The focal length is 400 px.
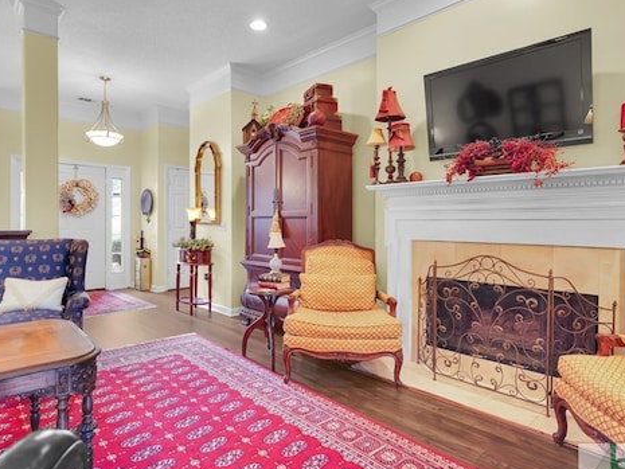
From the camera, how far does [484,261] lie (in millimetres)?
2988

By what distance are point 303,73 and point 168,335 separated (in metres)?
3.33

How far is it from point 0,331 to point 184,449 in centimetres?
115

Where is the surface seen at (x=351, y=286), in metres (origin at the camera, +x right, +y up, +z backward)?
(0.29, -0.40, -3.15)

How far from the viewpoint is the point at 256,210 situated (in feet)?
14.8

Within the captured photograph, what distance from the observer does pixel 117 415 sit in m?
2.34

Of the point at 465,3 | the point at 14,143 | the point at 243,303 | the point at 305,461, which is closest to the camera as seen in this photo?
the point at 305,461

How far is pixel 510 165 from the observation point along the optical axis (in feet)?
8.72

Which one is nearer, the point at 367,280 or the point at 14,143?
the point at 367,280

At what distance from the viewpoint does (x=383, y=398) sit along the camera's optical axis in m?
2.74

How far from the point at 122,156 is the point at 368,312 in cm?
560

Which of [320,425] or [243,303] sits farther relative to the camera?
[243,303]

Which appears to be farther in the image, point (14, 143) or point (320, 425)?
point (14, 143)

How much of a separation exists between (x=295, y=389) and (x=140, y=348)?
5.29 feet

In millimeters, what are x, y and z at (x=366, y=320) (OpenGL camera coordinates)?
(371, -601, -2892)

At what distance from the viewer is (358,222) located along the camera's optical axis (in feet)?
13.9

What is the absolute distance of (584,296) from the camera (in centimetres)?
261

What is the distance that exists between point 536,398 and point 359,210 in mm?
2198

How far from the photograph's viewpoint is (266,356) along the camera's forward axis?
3.47 metres

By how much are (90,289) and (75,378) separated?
5538mm

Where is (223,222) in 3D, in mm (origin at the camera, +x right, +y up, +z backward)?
(-1164, 165, -5142)

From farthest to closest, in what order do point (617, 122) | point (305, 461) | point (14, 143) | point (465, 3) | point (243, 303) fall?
point (14, 143), point (243, 303), point (465, 3), point (617, 122), point (305, 461)

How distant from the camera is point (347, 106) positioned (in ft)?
14.1
